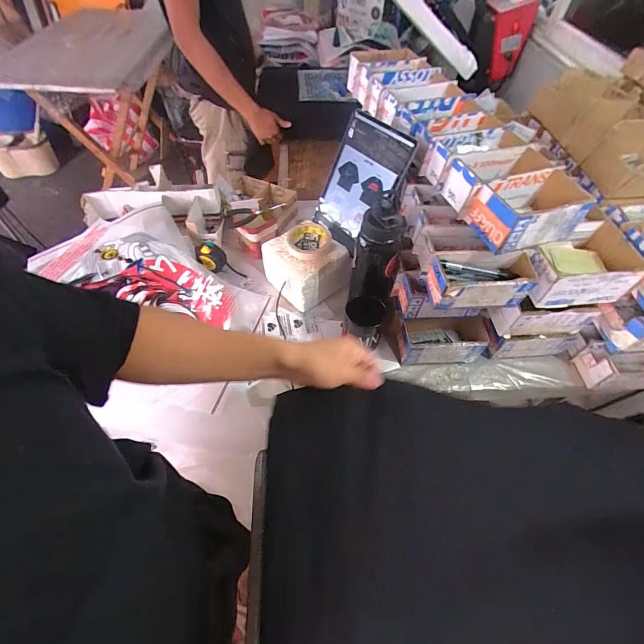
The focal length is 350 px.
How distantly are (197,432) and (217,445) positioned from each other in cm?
4.9

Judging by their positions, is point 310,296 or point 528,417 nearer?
point 528,417

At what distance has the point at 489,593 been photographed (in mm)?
374

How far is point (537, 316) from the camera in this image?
2.014 ft

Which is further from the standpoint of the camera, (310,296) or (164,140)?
(164,140)

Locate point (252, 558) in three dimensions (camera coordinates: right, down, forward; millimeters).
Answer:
(-90, 306, 451)

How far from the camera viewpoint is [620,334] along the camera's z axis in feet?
2.054

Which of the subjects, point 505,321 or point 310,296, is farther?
point 310,296

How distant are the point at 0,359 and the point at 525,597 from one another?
1.255 meters

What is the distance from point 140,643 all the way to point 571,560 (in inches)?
19.51

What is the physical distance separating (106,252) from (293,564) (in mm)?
673

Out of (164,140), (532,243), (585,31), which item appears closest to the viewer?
(532,243)

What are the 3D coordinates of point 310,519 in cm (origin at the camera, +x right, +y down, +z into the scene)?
(-1.6, 26.6, 46.9)

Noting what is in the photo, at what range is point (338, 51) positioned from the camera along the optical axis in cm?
158.9

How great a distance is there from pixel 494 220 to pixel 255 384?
496 millimetres

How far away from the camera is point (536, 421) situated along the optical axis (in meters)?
0.487

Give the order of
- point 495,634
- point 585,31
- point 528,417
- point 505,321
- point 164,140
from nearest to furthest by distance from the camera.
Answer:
point 495,634
point 528,417
point 505,321
point 585,31
point 164,140

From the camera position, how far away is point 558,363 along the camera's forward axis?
2.364ft

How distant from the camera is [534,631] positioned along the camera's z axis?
1.143ft

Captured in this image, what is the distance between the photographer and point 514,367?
72.4 centimetres

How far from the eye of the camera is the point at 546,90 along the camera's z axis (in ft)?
2.716

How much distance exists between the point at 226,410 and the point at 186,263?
0.342 m

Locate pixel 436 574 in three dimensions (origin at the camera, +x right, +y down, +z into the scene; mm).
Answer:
(133, 293, 404)
